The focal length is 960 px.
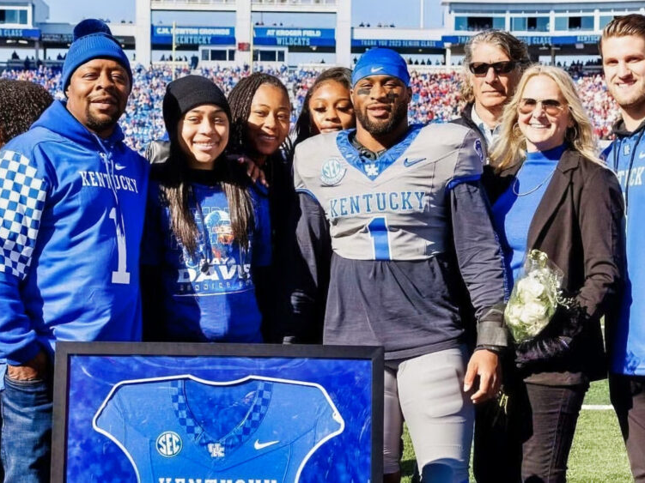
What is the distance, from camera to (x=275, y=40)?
68.2m

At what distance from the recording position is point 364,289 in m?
3.40

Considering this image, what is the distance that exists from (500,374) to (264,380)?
88cm

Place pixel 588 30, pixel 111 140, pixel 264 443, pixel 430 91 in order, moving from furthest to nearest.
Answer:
pixel 588 30
pixel 430 91
pixel 111 140
pixel 264 443

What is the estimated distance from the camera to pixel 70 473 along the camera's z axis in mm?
2833

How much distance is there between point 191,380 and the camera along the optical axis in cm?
286

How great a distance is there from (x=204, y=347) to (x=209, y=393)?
0.14 m

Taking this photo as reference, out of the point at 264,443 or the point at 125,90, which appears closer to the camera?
the point at 264,443

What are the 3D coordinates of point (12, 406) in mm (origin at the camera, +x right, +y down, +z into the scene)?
(-1016, 541, 3191)

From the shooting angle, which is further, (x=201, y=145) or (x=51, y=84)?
(x=51, y=84)

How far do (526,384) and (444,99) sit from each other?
4862 centimetres

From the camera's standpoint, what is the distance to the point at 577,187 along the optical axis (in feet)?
11.0

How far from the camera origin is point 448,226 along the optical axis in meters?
3.46

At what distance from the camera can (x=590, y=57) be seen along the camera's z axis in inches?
2682

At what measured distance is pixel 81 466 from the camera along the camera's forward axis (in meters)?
2.84

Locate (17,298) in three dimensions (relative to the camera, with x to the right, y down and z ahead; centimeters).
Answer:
(-97, 18, 310)

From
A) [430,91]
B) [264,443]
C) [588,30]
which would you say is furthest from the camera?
[588,30]

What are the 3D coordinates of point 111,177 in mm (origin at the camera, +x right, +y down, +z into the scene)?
(-718, -219, 3293)

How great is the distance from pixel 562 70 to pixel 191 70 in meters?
55.5

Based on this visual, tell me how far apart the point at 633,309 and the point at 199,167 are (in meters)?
1.67

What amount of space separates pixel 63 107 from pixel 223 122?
571 mm

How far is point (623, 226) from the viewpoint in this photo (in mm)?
3452

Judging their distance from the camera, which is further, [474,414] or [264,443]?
[474,414]
